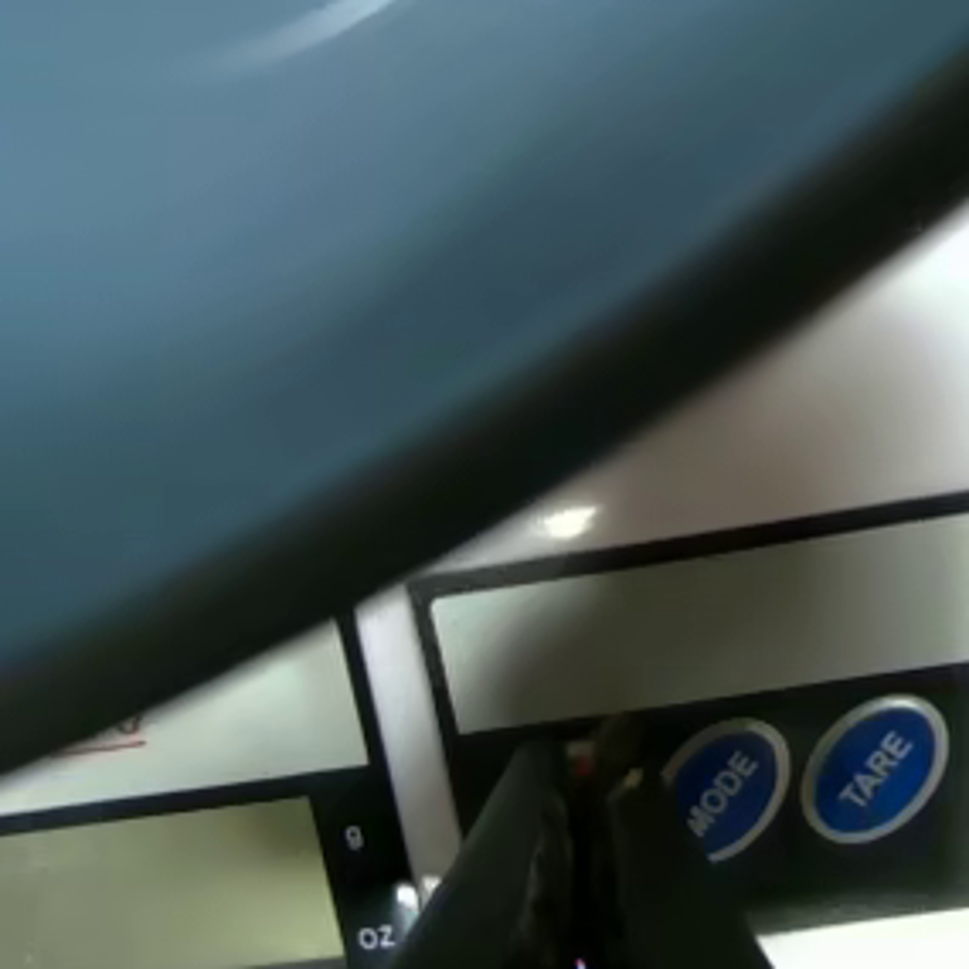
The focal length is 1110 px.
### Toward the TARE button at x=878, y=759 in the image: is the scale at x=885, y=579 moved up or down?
Down

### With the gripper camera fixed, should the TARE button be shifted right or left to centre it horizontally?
Left

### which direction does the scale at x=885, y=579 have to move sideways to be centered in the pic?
Left

